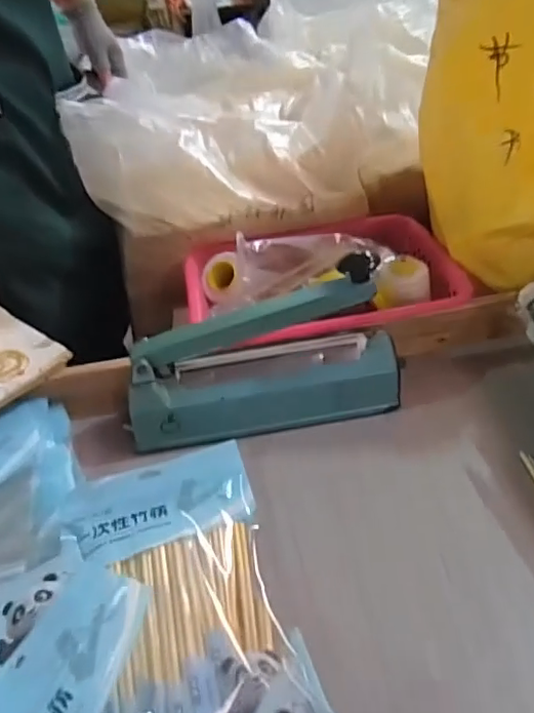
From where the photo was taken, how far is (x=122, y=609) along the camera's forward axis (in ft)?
1.496

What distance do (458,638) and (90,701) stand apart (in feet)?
0.954

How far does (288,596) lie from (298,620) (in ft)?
0.074

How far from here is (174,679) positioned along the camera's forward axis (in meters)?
0.431

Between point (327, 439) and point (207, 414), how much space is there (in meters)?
0.137

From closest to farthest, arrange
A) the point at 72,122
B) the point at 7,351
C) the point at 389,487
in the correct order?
the point at 389,487 → the point at 7,351 → the point at 72,122

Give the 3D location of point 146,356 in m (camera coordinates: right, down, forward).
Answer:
(-0.129, 0.000, 0.616)

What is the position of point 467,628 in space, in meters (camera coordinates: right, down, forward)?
(0.167, 0.226, 0.482)

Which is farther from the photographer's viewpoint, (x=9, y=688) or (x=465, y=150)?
(x=465, y=150)

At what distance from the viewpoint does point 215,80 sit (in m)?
1.113

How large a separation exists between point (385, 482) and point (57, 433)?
37.1 centimetres

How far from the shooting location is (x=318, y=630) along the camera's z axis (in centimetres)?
49.3

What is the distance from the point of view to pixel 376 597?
513 millimetres

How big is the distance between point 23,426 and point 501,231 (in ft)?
1.957

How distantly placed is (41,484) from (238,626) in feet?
0.803

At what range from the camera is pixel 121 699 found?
0.422m

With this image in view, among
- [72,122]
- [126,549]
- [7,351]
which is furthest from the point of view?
[72,122]

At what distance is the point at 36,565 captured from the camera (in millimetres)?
534

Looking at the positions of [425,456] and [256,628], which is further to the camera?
[425,456]

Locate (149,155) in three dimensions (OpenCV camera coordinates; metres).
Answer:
(-0.173, -0.296, 0.851)

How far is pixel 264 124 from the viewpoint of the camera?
0.940 meters

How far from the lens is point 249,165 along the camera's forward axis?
89.7cm

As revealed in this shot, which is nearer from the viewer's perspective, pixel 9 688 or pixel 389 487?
pixel 9 688
